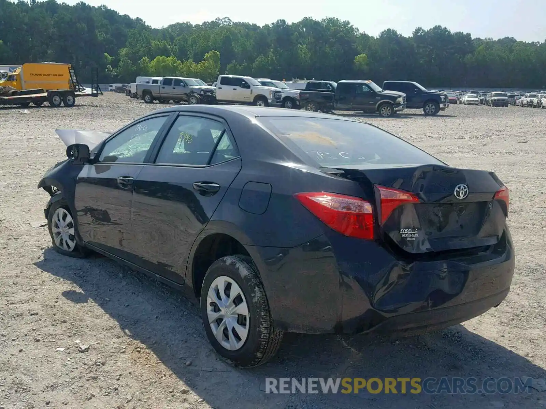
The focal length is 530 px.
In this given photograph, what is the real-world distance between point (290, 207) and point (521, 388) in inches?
72.4

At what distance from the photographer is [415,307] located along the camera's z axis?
2.91 metres

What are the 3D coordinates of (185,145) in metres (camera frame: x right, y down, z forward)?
(-0.67, -0.46, 4.05)

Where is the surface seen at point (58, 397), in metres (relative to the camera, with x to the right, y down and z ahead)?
(-1.24, 1.12, 3.05)

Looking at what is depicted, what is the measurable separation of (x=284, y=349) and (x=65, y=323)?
1.68m

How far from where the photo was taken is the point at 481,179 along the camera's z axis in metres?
3.27

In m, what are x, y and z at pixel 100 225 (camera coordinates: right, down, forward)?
(-1.56, 0.19, 4.77)

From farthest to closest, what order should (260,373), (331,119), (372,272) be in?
(331,119) → (260,373) → (372,272)

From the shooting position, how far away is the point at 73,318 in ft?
13.4

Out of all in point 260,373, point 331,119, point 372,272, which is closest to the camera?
point 372,272

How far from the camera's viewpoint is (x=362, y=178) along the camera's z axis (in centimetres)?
298

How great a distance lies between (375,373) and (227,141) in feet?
6.04

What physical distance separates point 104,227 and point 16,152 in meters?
9.01

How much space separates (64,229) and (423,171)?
388cm

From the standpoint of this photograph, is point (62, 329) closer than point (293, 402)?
No

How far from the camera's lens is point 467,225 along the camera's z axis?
3.25 meters

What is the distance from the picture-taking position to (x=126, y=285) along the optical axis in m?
4.77

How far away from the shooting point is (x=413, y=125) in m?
22.6

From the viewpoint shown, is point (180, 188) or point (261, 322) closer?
point (261, 322)

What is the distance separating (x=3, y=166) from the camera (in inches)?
416

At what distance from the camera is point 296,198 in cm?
301

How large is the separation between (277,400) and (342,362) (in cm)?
63

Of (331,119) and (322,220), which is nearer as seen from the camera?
(322,220)
